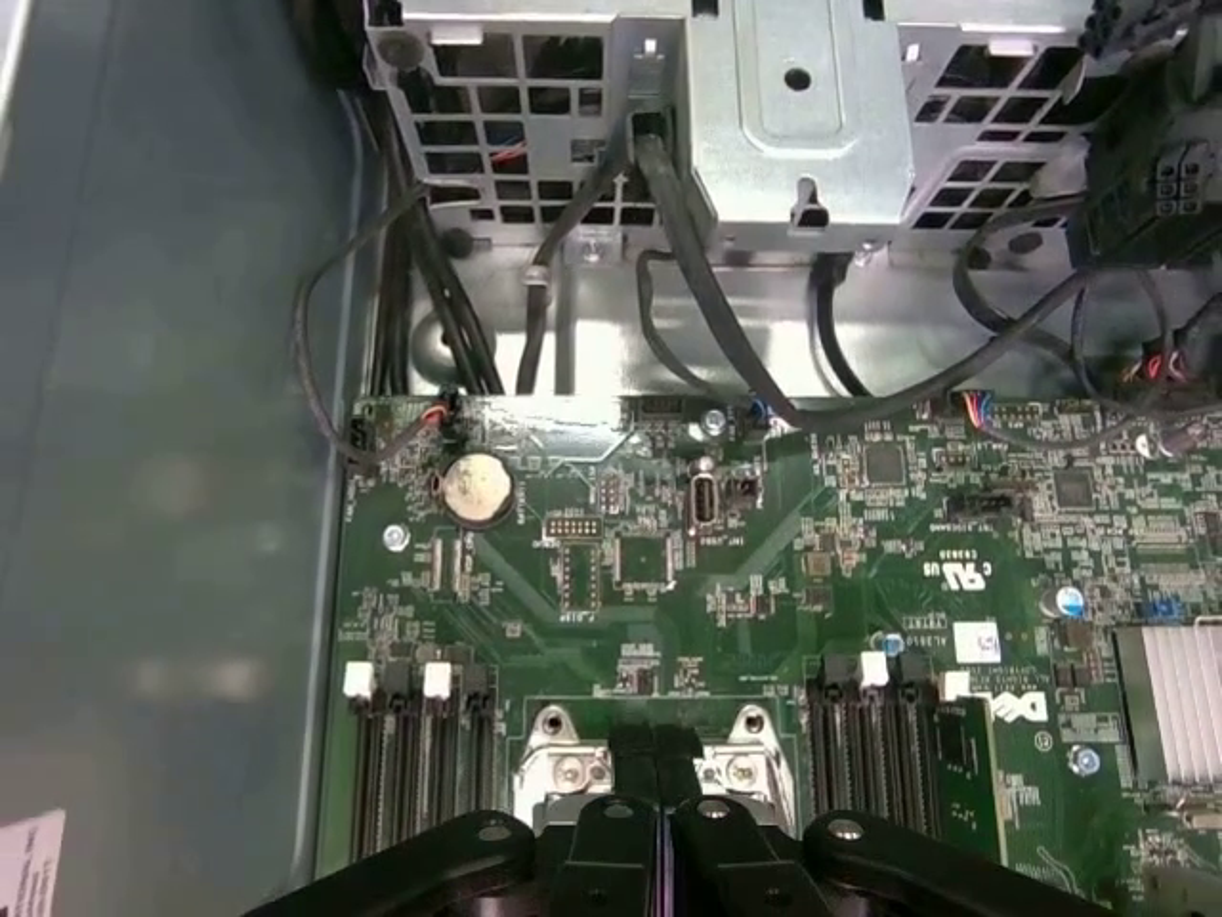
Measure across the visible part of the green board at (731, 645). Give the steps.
True span ~ 22.7 cm
Opposite edges: (336, 626), (1116, 664)
Span in pixels = sqrt((1116 - 336)**2 + (664 - 626)**2) = 781 px
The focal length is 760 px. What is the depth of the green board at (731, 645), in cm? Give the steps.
Depth = focal length * true span / span in pixels = 760 * 22.7 / 781 = 22.1 cm
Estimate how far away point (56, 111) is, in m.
0.103
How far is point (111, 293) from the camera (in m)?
0.115
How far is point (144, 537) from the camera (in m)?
0.126
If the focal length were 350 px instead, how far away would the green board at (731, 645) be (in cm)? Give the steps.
Depth = focal length * true span / span in pixels = 350 * 22.7 / 781 = 10.2 cm
